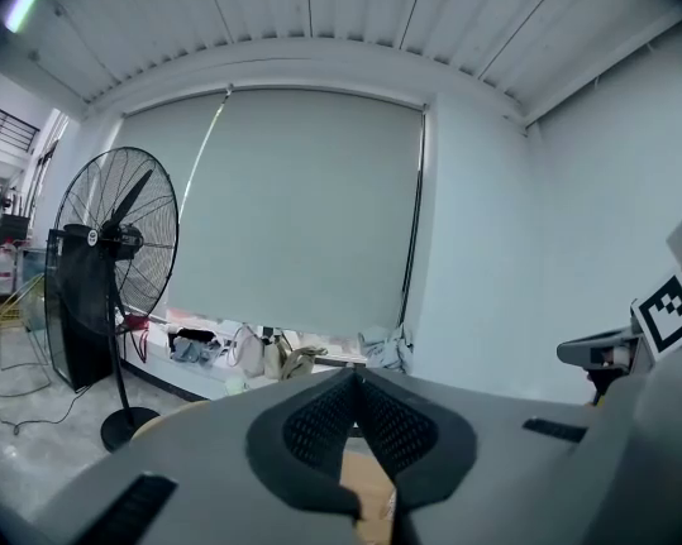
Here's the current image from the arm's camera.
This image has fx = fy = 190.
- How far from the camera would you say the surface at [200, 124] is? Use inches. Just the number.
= 46.8
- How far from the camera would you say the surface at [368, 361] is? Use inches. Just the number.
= 40.9
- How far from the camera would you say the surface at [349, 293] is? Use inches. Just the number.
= 49.2
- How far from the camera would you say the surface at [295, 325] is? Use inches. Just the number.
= 48.4
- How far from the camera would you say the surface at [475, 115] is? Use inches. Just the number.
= 42.1
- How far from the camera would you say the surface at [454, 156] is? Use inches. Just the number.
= 41.3
